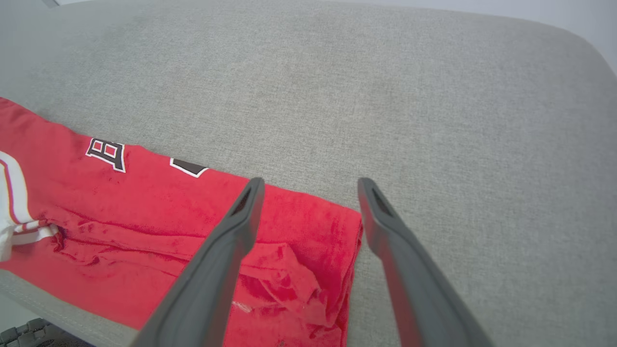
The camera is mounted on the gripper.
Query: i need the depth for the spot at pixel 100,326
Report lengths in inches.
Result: 7.4 inches.
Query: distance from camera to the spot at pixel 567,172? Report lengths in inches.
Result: 8.0 inches.
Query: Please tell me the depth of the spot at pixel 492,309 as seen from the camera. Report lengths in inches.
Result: 6.5 inches.
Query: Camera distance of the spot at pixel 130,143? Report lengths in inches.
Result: 9.8 inches.
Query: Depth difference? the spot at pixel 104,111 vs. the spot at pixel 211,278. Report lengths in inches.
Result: 8.4 inches.
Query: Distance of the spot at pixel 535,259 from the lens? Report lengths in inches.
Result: 6.9 inches.
